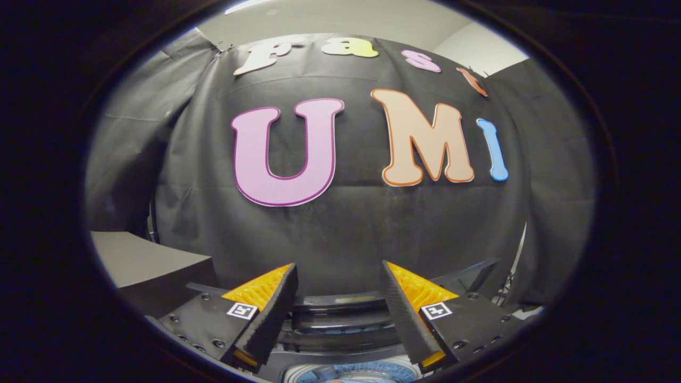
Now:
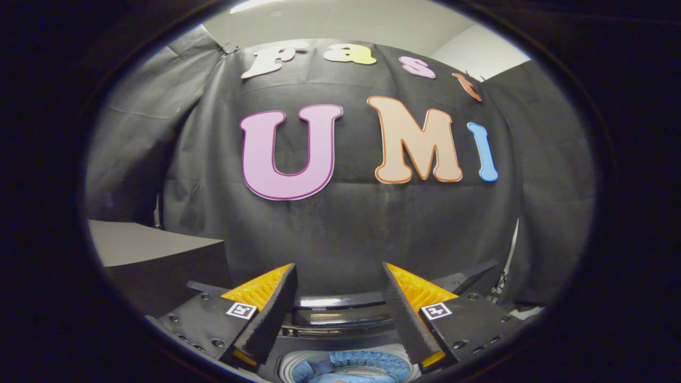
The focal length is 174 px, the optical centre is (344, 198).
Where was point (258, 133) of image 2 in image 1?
[251, 132]
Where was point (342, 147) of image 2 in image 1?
[344, 145]
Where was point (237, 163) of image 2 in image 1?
[229, 166]
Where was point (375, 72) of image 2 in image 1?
[378, 64]
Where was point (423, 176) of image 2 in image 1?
[434, 177]
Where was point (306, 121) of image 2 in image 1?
[303, 117]
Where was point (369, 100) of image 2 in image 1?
[373, 93]
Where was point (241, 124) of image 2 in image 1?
[233, 123]
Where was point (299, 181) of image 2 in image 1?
[297, 184]
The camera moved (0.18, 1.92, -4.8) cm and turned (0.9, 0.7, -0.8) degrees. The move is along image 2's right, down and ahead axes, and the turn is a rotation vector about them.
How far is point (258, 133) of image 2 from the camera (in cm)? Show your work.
In image 1: (251, 132)
Lens distortion: too large to triangulate
Depth by eye ≈ 42.9 cm
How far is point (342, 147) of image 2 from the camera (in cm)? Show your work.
In image 1: (344, 145)
Lens distortion: too large to triangulate
Depth by eye ≈ 44.5 cm
